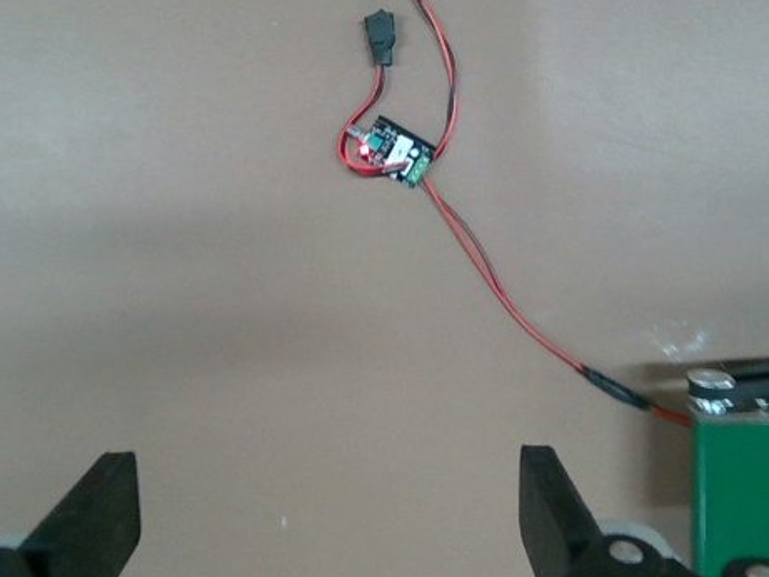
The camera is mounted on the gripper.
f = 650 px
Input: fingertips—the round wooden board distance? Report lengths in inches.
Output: no round wooden board in this image
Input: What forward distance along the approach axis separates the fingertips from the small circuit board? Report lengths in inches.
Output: 12.6 in
